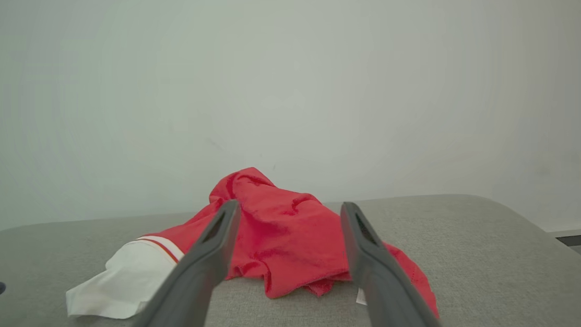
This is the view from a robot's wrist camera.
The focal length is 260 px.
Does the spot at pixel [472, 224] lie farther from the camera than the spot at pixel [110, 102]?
no
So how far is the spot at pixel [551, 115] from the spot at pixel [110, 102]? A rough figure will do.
1144 mm
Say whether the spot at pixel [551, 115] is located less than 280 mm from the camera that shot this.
no
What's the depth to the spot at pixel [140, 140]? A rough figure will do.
697 mm
